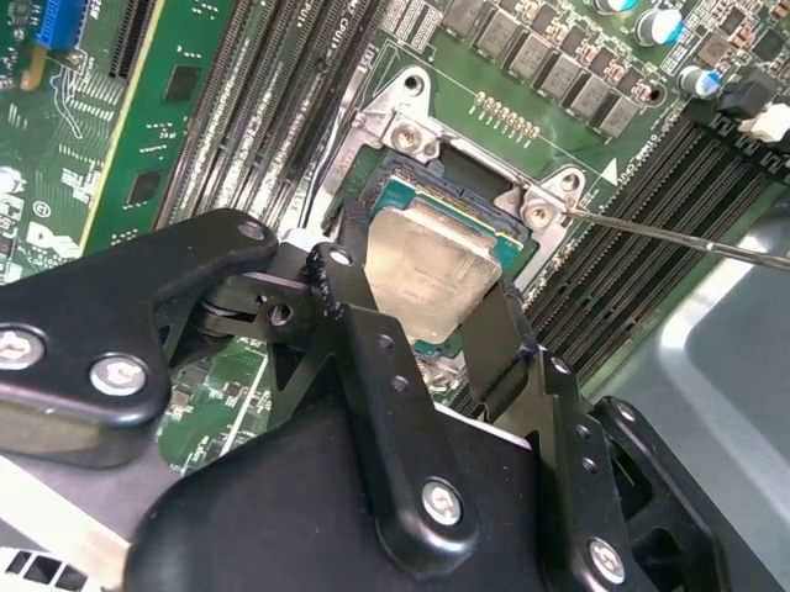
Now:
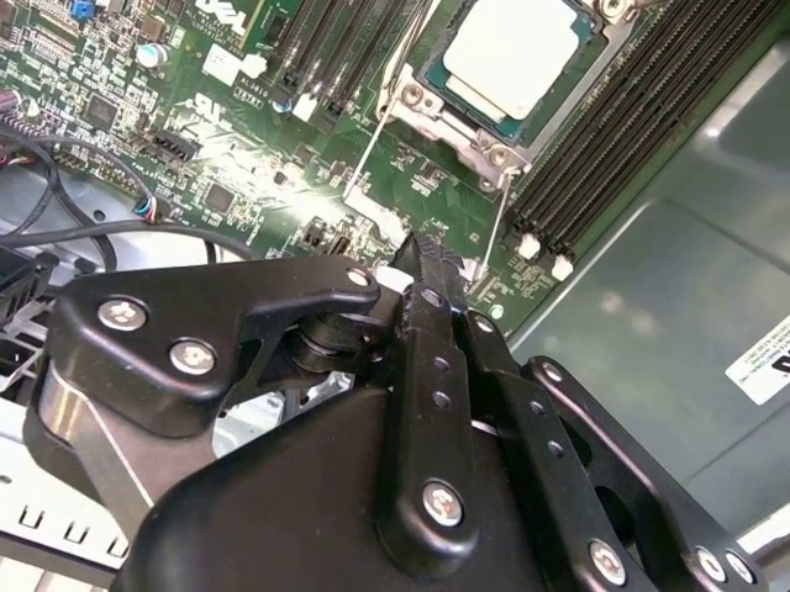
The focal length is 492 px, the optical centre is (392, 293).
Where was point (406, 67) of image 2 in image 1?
hidden
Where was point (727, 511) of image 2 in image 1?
out of view
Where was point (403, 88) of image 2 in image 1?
hidden
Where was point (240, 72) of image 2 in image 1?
hidden
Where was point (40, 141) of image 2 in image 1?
out of view
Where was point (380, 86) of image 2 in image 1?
hidden
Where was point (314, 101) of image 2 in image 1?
hidden
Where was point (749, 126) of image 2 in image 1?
[719, 345]
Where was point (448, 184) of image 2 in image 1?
hidden
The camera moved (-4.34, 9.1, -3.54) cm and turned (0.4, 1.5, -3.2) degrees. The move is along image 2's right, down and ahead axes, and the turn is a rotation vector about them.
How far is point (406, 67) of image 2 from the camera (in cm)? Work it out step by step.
Match in image 1: hidden, so can't triangulate
Estimated depth ~ 20.0 cm
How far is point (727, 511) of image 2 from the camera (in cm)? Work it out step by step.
Match in image 1: out of view, so can't triangulate
Estimated depth ~ 12.4 cm
